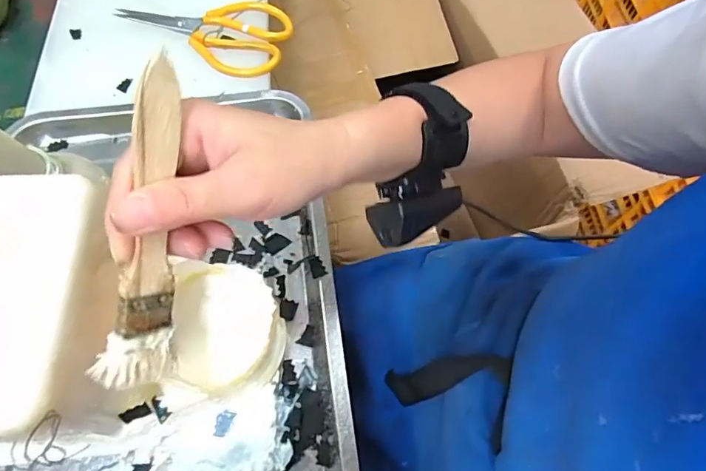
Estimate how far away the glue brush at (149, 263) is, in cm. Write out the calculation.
Edge pixels: (172, 64), (117, 390)
Physical size across the view ≈ 14.0 cm
Apparent size = √((172 − 117)² + (390 − 64)²) = 331 px
Focal length ≈ 470 px
Depth = focal length × physical size ÷ apparent size = 470 × 14.0 ÷ 331 = 19.9 cm
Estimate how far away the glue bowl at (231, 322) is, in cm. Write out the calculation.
Edge pixels: (221, 263), (221, 397)
Physical size across the view ≈ 9.9 cm
Apparent size = 397 − 263 = 134 px
Depth = focal length × physical size ÷ apparent size = 470 × 9.9 ÷ 134 = 34.7 cm
